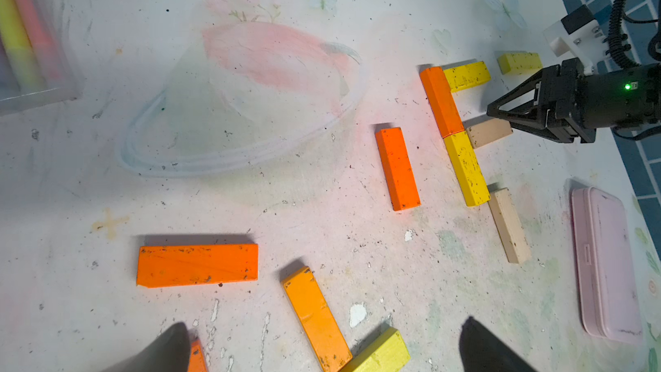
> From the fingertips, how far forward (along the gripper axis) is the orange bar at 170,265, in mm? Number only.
98
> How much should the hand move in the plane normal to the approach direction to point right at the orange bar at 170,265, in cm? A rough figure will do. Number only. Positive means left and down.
(12, 7)
